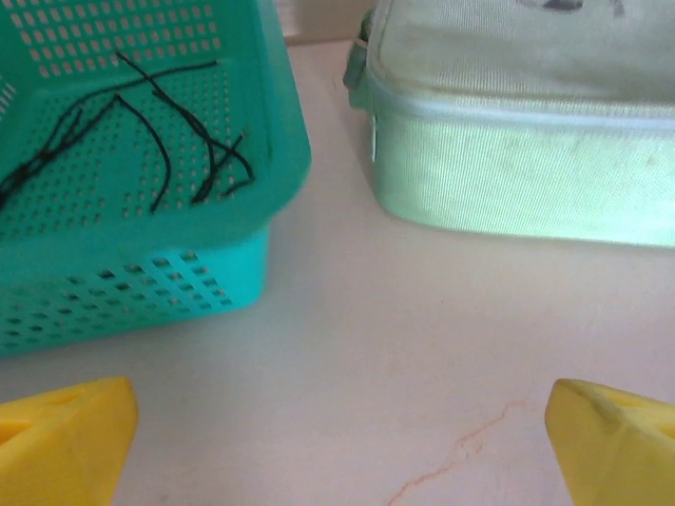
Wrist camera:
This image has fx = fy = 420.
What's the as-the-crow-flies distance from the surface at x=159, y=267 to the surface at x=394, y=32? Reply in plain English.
About 17.6 cm, straight-line.

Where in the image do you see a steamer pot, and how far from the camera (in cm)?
I can't find the steamer pot in this picture.

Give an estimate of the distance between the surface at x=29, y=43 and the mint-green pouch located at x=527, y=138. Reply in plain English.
Roughly 41.6 cm.

